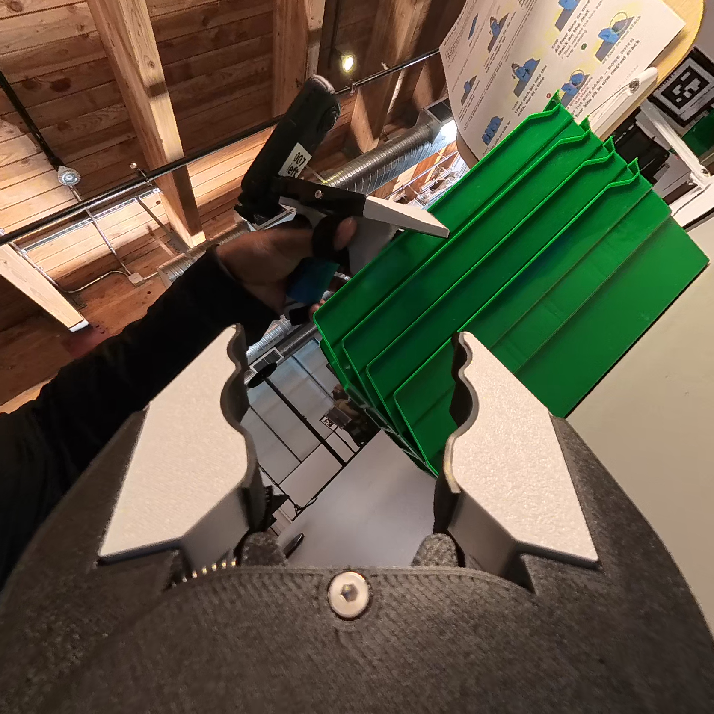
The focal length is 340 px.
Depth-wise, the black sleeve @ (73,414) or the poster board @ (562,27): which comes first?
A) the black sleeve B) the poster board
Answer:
A
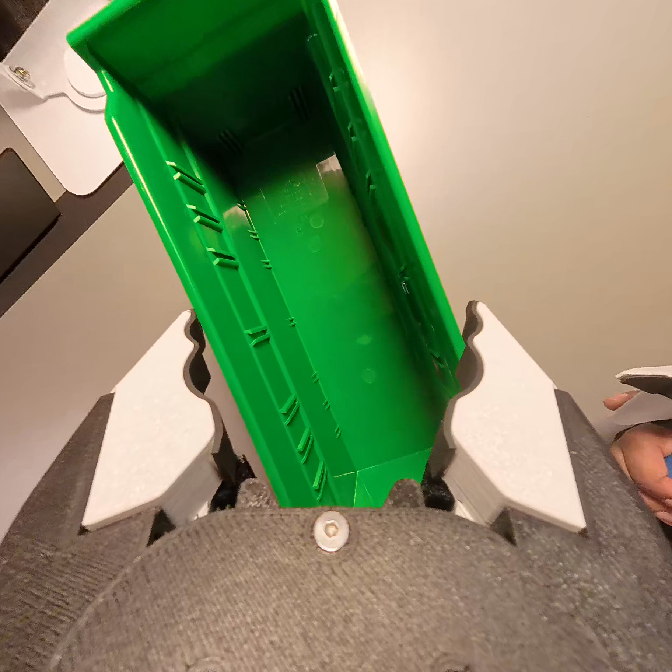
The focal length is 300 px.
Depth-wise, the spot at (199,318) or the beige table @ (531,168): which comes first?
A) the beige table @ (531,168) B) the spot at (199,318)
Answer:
B
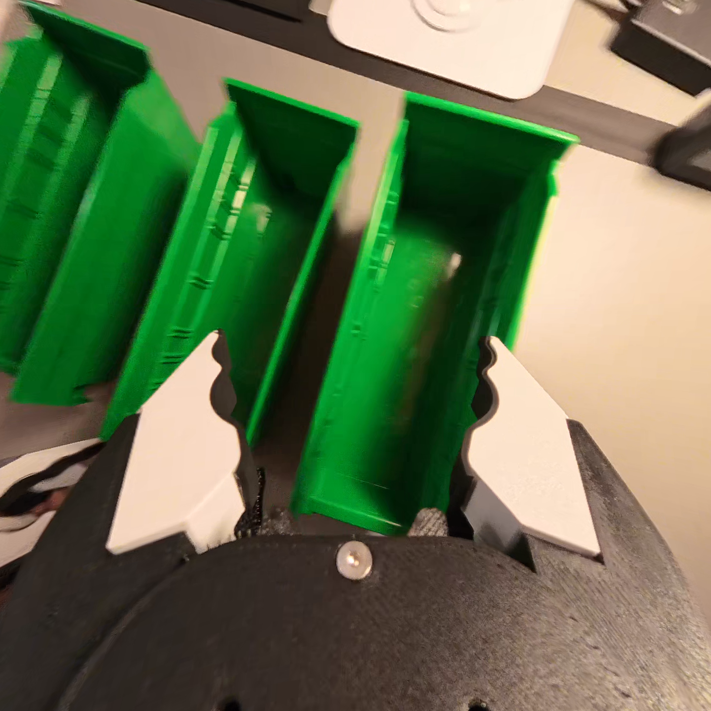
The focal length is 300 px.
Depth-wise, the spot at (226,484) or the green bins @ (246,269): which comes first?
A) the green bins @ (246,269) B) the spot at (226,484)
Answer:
B
